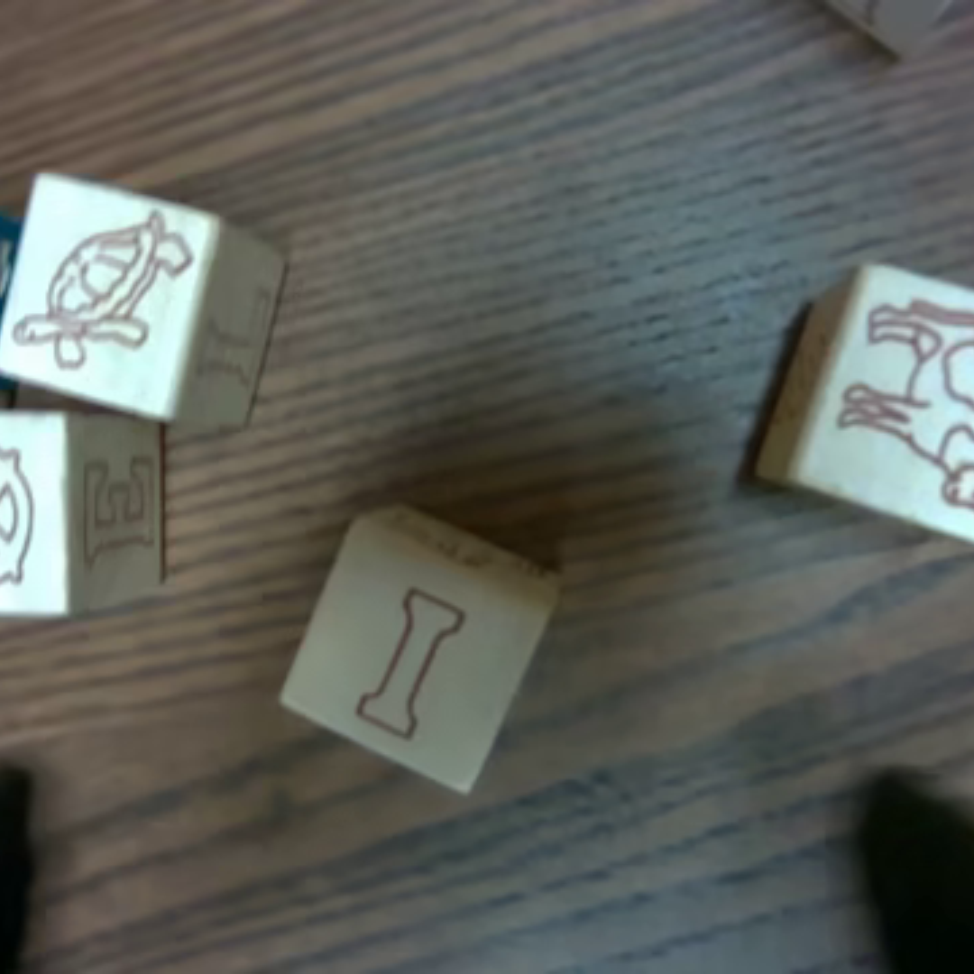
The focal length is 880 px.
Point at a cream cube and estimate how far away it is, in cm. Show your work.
Location: (932, 380)
Opposite edges: (890, 514), (961, 286)
Apparent size = sqrt((961 - 890)**2 + (514 - 286)**2) = 239 px
Actual size ~ 3.0 cm
Distance = focal length * actual size / apparent size = 880 * 3.0 / 239 = 11.0 cm
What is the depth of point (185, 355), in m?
0.126
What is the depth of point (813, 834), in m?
0.143
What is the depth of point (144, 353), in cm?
12.6
